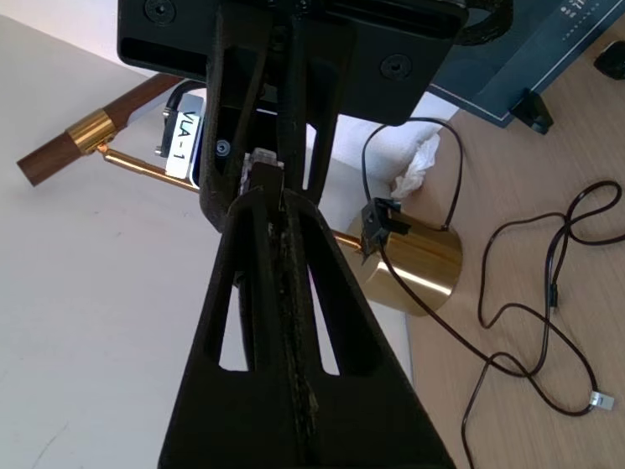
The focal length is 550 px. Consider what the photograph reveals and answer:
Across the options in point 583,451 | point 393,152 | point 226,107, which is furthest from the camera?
point 393,152

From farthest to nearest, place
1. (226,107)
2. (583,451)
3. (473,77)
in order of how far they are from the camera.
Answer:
(473,77) > (583,451) > (226,107)

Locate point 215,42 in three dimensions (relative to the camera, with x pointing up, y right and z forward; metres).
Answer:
(0.062, -0.031, 0.173)

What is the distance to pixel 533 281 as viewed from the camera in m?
0.57

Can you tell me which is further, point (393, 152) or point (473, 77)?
point (393, 152)

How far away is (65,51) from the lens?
29.27 inches

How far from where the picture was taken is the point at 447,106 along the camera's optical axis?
80.2 cm

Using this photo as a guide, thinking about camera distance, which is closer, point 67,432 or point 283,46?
point 283,46

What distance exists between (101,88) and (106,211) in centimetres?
20.8

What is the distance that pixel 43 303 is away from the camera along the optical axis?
0.53 meters

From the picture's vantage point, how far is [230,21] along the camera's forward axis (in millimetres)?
170

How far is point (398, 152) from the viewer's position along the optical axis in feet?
2.85

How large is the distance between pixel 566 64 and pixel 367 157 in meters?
0.31

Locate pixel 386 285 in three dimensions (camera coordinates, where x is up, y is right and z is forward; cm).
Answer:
(-5.9, 8.2, 66.2)

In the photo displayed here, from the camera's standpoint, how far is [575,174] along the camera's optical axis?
57.8 centimetres

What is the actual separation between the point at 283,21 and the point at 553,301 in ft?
1.44

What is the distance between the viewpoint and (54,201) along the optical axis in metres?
0.61

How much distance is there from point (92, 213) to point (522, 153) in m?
0.50

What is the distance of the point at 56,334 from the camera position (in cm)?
51.3

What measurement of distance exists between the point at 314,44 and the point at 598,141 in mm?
477

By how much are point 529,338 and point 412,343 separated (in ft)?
0.60

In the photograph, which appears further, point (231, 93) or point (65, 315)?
point (65, 315)

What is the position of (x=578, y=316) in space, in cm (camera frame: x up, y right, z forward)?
(-7.0, 22.4, 51.3)
